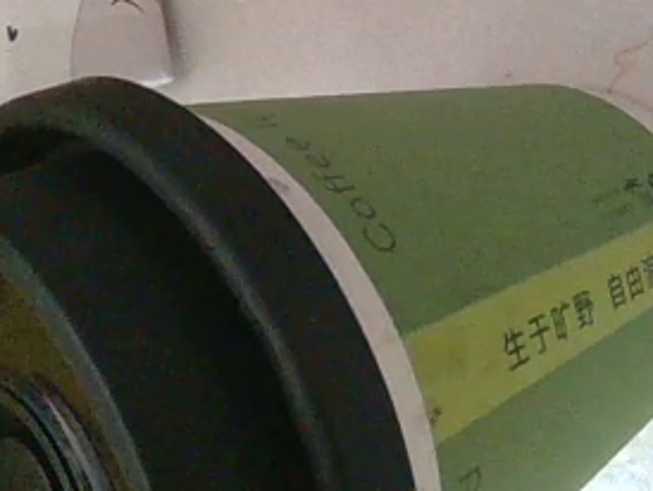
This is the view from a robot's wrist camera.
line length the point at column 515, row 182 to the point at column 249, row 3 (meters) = 0.137
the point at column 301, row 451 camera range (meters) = 0.083
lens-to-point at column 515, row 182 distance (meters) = 0.118
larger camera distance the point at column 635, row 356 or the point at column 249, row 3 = point at column 249, row 3
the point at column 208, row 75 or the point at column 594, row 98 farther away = point at column 208, row 75
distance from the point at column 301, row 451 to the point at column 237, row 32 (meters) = 0.177
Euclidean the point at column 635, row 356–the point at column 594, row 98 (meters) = 0.048
